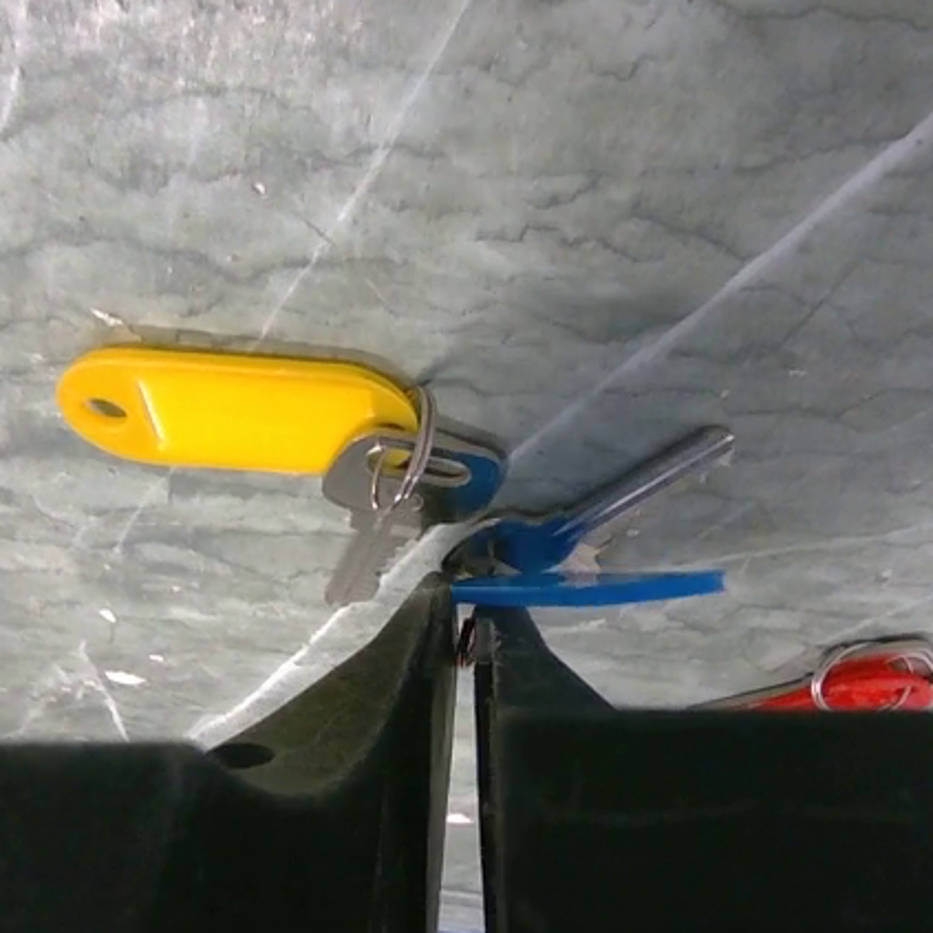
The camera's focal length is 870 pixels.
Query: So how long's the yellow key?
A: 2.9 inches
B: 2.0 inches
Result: B
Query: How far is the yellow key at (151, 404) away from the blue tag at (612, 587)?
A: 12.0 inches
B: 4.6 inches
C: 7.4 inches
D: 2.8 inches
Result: D
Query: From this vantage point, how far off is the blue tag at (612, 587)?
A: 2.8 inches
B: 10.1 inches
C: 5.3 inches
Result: C
